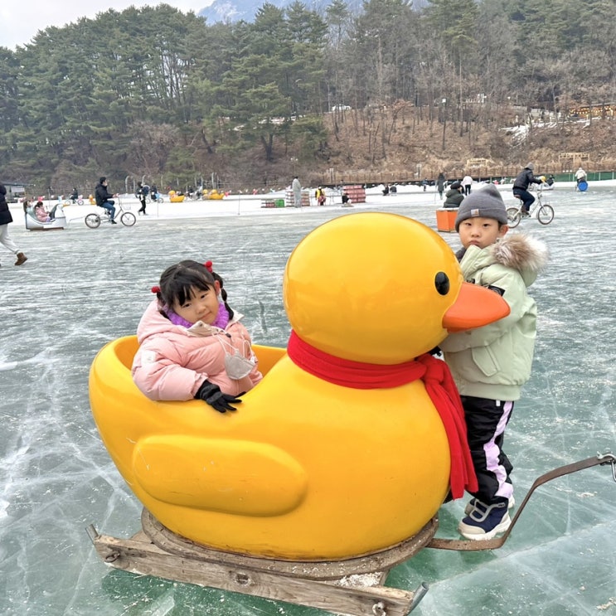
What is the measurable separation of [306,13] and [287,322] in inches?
2220

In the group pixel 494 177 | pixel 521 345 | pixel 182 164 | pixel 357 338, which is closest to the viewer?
pixel 357 338

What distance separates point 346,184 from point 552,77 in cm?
2844

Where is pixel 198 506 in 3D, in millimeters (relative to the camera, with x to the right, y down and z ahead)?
(-342, 621, 1804)

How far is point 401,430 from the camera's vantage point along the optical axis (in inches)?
64.6

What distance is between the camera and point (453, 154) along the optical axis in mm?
49438

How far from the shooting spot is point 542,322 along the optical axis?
179 inches

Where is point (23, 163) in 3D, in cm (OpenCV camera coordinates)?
(-2620, -1329, 5325)

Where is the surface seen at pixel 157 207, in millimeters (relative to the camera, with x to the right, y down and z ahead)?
(-6313, -4220, 24312)

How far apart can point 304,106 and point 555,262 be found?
52.1 m

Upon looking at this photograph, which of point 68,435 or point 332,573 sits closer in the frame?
point 332,573

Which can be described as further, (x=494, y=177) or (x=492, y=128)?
(x=492, y=128)

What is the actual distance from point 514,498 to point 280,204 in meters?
21.5

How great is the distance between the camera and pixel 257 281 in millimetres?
6629

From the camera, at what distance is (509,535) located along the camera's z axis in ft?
6.66

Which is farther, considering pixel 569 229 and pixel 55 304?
pixel 569 229

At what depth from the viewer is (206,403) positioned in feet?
5.67

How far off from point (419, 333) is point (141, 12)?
68.0m

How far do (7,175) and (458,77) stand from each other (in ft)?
141

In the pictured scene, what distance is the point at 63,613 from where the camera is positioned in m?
1.78

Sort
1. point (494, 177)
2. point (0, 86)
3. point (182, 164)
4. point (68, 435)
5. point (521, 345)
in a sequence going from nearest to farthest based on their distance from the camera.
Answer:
point (521, 345) < point (68, 435) < point (494, 177) < point (182, 164) < point (0, 86)

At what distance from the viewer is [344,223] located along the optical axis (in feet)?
5.33

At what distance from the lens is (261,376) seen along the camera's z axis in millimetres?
2229
